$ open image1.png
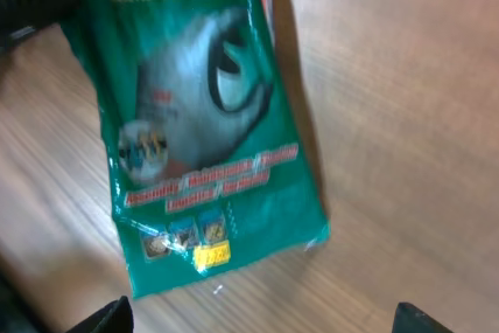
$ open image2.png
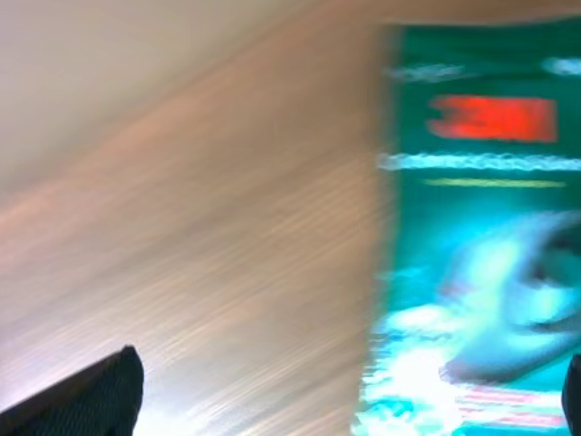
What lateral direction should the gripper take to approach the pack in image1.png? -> left
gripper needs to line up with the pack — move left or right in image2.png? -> right
